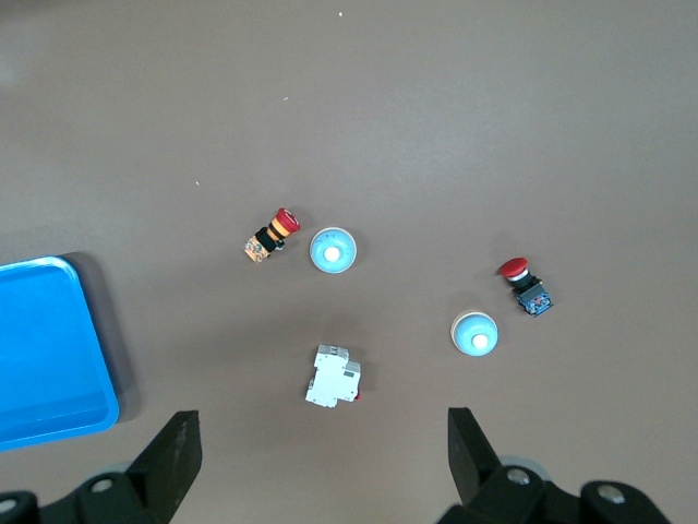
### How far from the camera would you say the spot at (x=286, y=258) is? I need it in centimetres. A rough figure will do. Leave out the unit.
60

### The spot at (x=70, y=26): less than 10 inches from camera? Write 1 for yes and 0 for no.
0

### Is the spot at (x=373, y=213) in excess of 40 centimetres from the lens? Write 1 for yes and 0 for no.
1

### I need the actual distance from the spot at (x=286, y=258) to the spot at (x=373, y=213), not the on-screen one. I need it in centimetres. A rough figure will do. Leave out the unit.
14

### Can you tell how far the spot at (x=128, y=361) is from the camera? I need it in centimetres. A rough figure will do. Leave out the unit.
63

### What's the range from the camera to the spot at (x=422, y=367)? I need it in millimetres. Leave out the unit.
619

